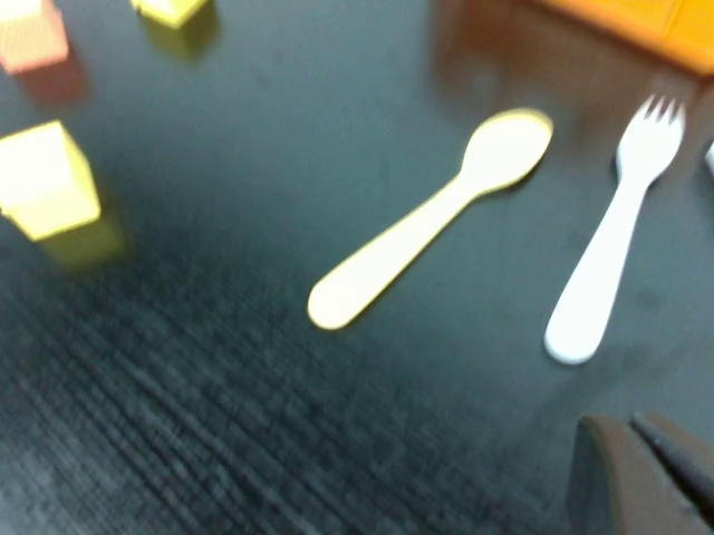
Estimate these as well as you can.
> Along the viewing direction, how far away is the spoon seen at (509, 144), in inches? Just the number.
14
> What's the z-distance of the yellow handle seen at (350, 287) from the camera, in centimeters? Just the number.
32
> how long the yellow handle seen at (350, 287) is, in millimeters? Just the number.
106
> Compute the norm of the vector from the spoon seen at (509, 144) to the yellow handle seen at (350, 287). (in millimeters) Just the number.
114
